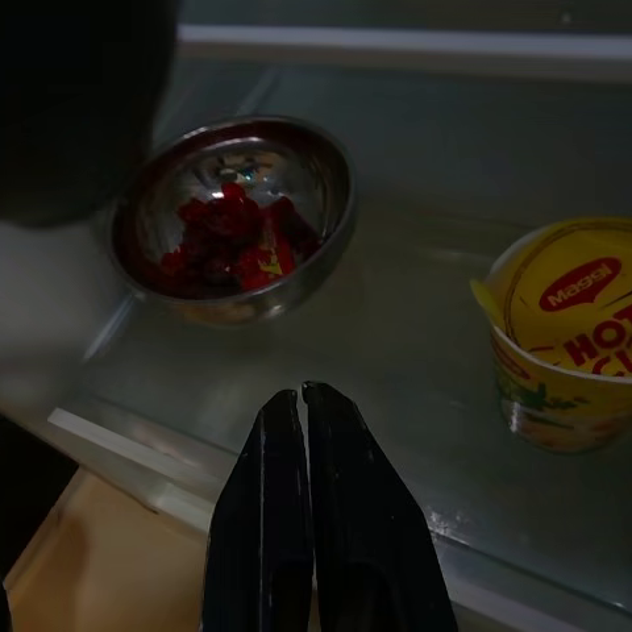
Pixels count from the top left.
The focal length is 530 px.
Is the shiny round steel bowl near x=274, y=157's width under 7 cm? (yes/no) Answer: No
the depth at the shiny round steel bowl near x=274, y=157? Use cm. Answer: 39.1 cm
